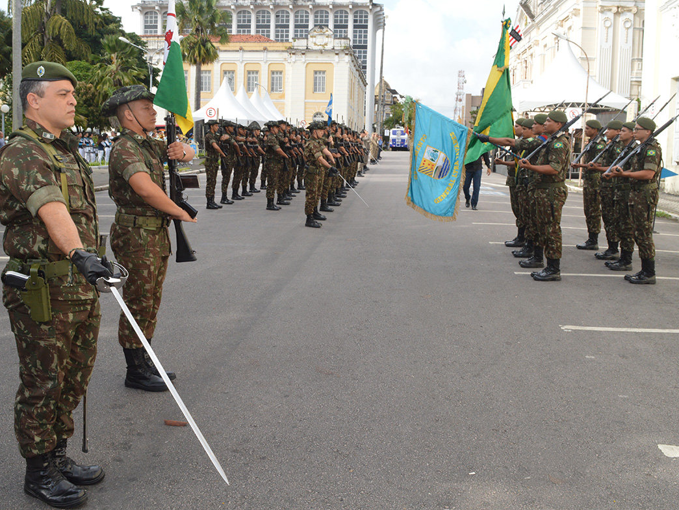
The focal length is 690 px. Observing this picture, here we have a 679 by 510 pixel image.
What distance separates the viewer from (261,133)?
845 inches

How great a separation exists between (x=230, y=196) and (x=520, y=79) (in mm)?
47374

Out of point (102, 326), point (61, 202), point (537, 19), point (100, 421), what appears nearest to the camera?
point (61, 202)

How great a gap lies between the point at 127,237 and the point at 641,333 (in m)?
4.37

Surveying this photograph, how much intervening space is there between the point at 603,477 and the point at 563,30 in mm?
49992

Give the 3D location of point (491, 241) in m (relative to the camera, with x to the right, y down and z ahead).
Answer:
(2.54, -0.23, 11.47)

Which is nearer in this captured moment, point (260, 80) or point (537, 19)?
point (537, 19)

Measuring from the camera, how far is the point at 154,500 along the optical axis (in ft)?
10.1

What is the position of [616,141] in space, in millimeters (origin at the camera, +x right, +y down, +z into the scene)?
(4011, -1640, 9926)

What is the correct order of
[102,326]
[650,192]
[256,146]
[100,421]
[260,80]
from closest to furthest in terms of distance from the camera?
[100,421] → [102,326] → [650,192] → [256,146] → [260,80]

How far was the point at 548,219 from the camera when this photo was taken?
8.29m

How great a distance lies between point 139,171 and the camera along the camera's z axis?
3.98 meters

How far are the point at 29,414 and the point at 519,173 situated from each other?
309 inches

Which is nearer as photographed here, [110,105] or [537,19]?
[110,105]

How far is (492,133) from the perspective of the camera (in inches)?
326

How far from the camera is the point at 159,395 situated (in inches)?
172

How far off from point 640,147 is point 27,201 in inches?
304

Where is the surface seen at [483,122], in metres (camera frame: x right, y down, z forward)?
(1.74, -1.60, 8.31)

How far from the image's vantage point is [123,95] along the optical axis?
13.6ft

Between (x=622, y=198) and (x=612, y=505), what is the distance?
6688 mm

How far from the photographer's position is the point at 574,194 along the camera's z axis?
23.6m

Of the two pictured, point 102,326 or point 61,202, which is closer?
point 61,202

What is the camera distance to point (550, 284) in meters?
8.07
